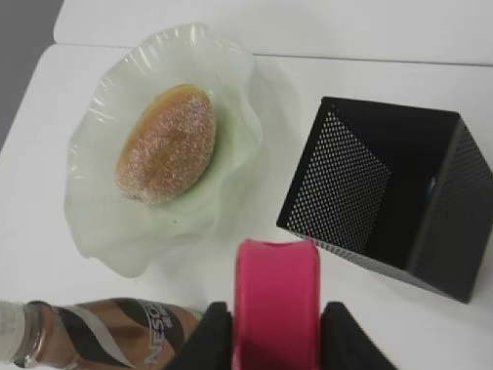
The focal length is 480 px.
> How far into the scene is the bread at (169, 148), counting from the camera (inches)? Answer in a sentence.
Seen from the camera, the bread at (169, 148) lies at a depth of 15.3 in.
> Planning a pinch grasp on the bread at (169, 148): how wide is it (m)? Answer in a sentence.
The estimated width of the bread at (169, 148) is 0.065 m.
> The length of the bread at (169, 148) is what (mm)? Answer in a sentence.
The true length of the bread at (169, 148), not its pixel size, is 108 mm.
